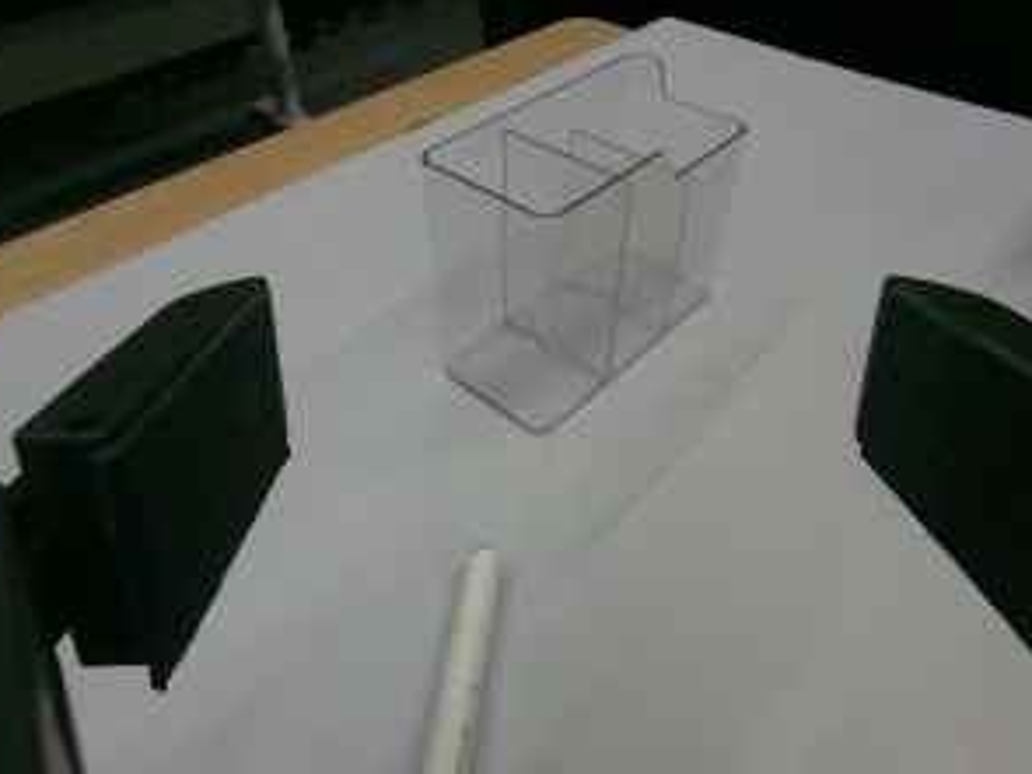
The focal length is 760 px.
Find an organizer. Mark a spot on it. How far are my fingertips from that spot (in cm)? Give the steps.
Where the fingertips would meet: pixel (589, 367), depth ≈ 11.2 cm
Organizer: pixel (575, 250), depth ≈ 25.2 cm
Forward = object depth - fingertip depth = 25.2 - 11.2 = 14.0 cm
Right of the fingertips ≈ 0.8 cm
Down from the fingertips ≈ -3.6 cm
Distance = √(forward² + right² + down²) = √(14.0² + 0.8² + (-3.6)²) = 14.5 cm
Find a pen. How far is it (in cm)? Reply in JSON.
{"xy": [463, 670], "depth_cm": 22.6}
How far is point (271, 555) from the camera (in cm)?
26.8
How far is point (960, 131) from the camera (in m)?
0.49
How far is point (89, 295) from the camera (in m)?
0.38
